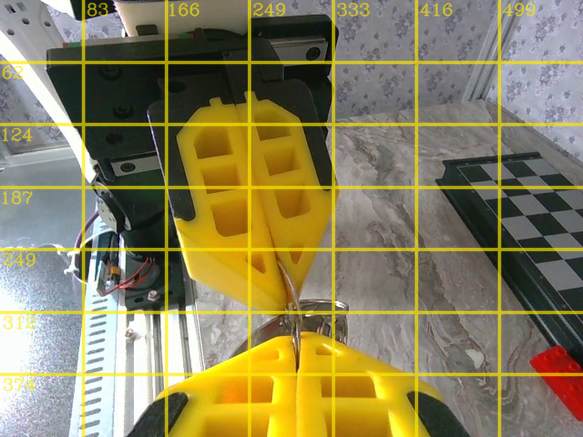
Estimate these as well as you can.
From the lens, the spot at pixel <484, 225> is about 49.8 centimeters away.
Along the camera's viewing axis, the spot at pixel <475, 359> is 39.2 centimeters out.
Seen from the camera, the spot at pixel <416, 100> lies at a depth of 85.4 centimeters.
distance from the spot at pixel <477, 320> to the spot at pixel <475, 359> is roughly 5.2 centimeters
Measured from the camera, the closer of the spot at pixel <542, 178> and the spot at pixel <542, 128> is the spot at pixel <542, 178>.
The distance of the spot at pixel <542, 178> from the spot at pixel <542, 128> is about 26.0 centimeters.
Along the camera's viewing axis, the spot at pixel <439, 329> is 41.7 centimeters out.
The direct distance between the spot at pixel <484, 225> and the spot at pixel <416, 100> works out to 46.3 centimeters.
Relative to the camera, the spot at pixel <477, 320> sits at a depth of 42.7 centimeters.
